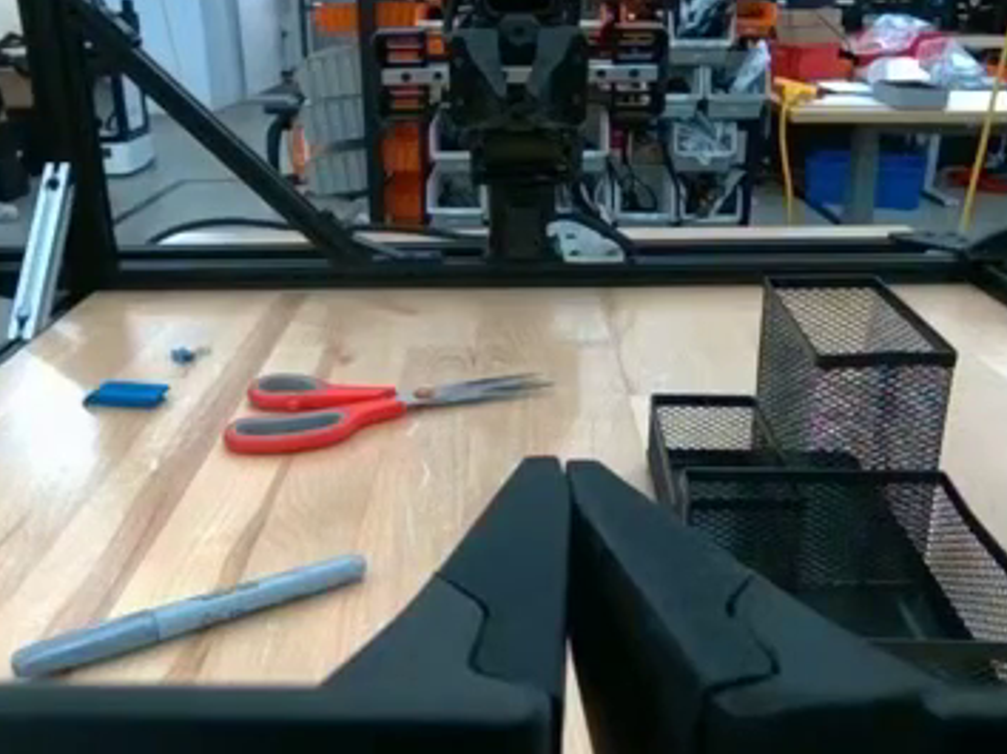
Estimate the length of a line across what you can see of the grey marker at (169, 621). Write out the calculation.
Physical size ≈ 13.6 cm
Opposite edges: (13, 668), (365, 564)
Size in the image = sqrt((365 - 13)^2 + (668 - 564)^2) = 367 px
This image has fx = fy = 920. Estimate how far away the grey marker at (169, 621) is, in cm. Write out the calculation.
Depth = focal length * physical size / size in the image = 920 * 13.6 / 367 = 34.1 cm
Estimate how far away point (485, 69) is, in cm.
56.2
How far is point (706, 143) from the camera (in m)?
2.236
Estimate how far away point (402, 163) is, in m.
2.667
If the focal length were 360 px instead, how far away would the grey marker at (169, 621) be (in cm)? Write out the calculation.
Depth = focal length * physical size / size in the image = 360 * 13.6 / 367 = 13.3 cm
